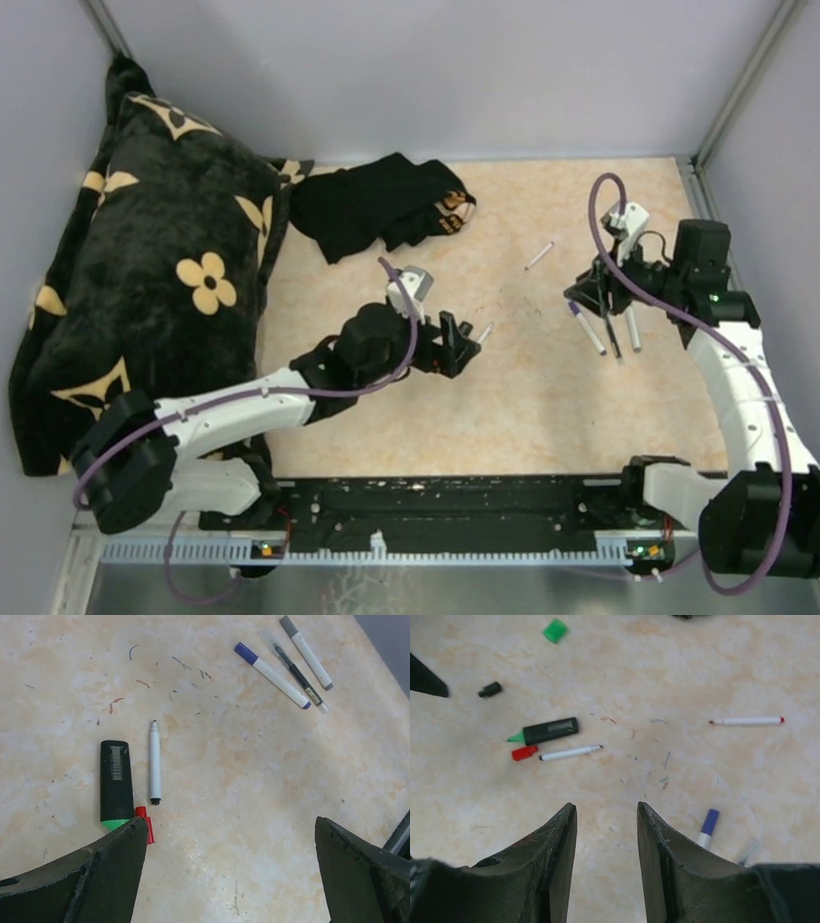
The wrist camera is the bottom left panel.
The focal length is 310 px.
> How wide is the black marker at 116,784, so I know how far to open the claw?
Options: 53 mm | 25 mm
25 mm
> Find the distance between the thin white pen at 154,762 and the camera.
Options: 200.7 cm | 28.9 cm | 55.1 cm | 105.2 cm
28.9 cm
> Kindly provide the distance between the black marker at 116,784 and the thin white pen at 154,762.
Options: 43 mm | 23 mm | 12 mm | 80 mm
43 mm
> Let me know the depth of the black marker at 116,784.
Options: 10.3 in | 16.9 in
10.3 in
